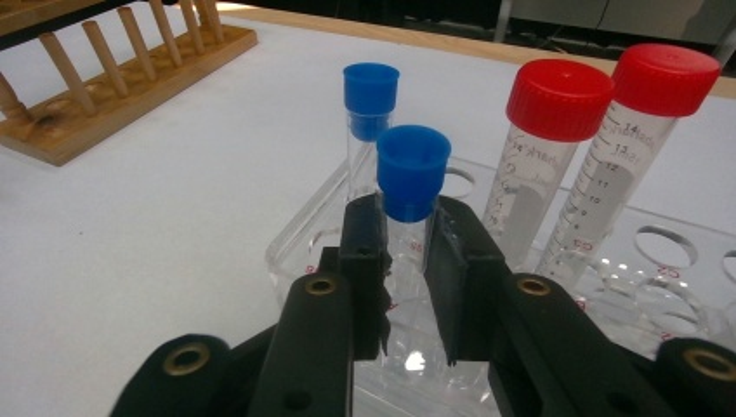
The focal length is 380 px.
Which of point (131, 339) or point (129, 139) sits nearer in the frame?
point (131, 339)

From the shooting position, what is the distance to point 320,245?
4.88 inches

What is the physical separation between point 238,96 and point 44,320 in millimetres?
222

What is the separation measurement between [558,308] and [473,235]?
0.02 meters

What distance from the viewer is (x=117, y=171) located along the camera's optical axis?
26.4 cm

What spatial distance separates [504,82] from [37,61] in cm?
47.3

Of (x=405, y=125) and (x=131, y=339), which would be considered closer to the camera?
(x=405, y=125)

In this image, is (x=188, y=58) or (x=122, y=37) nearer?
(x=188, y=58)

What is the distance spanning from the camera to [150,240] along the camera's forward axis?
0.717 ft

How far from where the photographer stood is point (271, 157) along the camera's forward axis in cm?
27.3

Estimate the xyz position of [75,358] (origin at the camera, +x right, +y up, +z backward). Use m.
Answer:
(-0.132, -0.068, -0.169)

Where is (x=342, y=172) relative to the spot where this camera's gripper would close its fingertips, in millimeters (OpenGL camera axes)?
(-18, 19, -24)

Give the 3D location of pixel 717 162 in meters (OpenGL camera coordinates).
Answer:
(0.243, 0.031, -0.260)

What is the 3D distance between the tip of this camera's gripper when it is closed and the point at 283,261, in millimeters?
37

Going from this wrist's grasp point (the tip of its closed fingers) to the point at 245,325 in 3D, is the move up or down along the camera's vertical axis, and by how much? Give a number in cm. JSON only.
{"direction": "down", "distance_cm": 5.0}

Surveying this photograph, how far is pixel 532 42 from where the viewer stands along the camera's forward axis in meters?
1.85

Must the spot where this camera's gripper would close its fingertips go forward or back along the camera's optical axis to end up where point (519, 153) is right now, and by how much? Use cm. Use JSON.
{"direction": "back", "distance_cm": 2.0}

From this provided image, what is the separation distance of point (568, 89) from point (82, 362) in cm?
21.4

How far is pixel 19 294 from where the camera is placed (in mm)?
193

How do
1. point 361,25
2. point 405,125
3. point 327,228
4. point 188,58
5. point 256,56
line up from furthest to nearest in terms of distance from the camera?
point 361,25 → point 256,56 → point 188,58 → point 327,228 → point 405,125

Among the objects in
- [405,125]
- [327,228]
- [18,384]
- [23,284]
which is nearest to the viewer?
[405,125]

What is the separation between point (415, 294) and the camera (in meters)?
0.09

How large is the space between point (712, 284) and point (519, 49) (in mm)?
343

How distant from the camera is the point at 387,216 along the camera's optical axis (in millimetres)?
77

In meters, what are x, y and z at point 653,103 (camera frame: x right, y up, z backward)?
(0.069, 0.025, -0.091)

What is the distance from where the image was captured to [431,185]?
0.07 meters

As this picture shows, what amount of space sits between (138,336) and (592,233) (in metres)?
0.20
